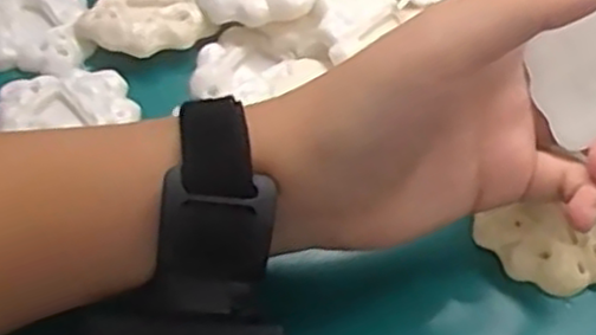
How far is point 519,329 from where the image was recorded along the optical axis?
31.1 cm

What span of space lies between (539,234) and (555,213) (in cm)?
1.2

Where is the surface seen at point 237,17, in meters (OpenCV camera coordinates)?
(-0.028, -0.069, 0.386)

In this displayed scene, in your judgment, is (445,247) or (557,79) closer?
(557,79)

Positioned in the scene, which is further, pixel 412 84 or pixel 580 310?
pixel 580 310

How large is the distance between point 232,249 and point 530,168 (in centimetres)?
11.4

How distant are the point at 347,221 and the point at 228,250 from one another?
0.133 feet

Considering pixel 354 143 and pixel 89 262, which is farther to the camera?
pixel 89 262

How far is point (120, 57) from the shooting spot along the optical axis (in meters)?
0.393

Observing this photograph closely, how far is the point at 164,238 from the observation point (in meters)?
0.265

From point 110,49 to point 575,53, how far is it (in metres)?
0.217

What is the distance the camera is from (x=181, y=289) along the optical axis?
279 mm

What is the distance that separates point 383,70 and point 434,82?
0.017 metres

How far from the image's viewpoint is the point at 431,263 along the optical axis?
1.092 feet

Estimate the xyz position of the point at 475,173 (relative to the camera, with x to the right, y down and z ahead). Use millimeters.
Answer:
(64, 2, 291)

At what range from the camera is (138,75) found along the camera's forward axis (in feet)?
1.297

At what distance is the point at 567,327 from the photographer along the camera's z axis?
0.310 meters

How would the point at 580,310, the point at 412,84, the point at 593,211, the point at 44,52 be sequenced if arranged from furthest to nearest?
1. the point at 44,52
2. the point at 580,310
3. the point at 593,211
4. the point at 412,84

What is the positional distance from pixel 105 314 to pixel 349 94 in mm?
114

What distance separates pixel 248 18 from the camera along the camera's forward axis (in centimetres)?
38.3

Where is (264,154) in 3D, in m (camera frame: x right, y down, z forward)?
(-0.011, -0.004, 0.264)

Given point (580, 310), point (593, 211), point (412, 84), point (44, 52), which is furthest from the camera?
point (44, 52)

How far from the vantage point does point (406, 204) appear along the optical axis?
0.926ft
